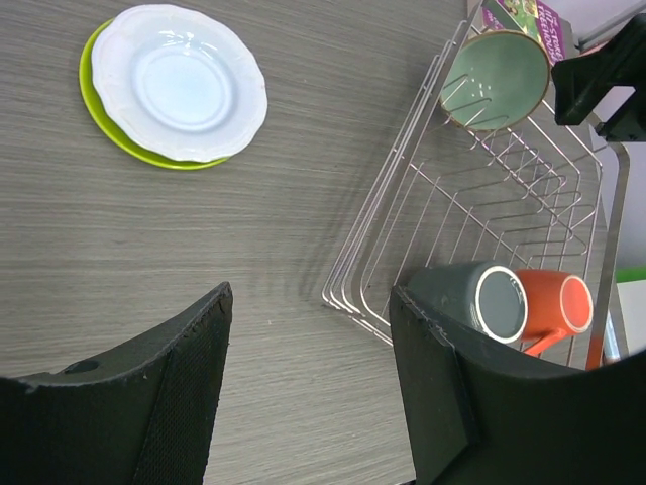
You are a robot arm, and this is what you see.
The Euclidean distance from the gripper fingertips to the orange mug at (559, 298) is 32.5 centimetres.
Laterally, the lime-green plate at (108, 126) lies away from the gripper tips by 17.0 centimetres to the left.
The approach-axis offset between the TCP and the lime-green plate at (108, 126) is 19.7 centimetres.
